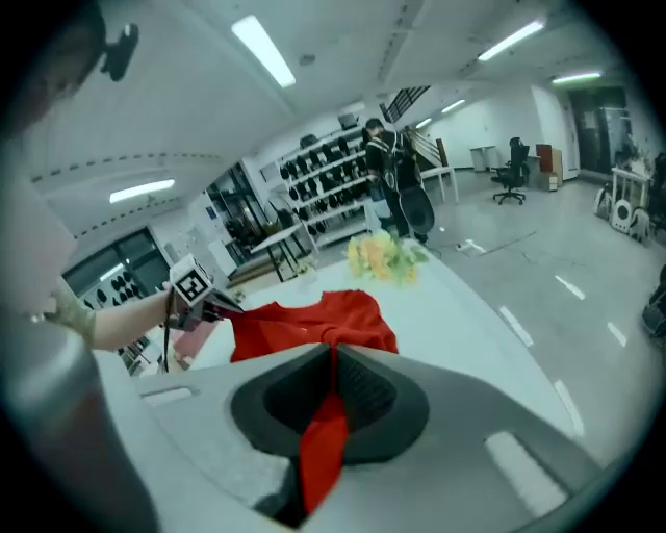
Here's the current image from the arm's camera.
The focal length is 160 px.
- Compute the depth of pixel (221,335) in camera coordinates. Measure in m. No need to be exact. Just the number.
= 0.5
- How far is it from pixel (423,348) over to pixel (208,263)? Measure in m. No need to be exact. Just the number.
= 4.7
- what's the real distance pixel (415,207) to pixel (221,335)
Measure in m. No need to be exact. Just the number.
= 1.7
